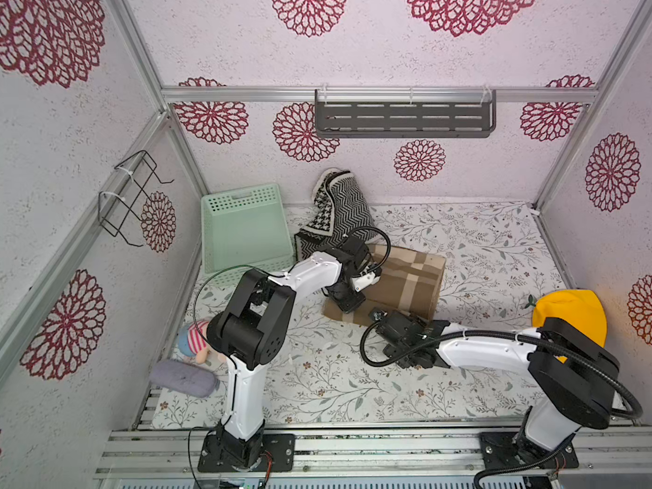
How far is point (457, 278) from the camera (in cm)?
104.7
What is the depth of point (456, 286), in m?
1.03
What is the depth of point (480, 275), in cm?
106.1
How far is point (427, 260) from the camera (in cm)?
107.6
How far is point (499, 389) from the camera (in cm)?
84.5
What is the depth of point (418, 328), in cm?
70.2
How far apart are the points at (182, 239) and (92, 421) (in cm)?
52.5
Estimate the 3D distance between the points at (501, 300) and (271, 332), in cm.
72.8
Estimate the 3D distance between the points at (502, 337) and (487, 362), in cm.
5.7
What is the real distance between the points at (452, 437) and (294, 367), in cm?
40.8
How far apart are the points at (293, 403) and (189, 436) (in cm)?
22.3
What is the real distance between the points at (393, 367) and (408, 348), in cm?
20.6
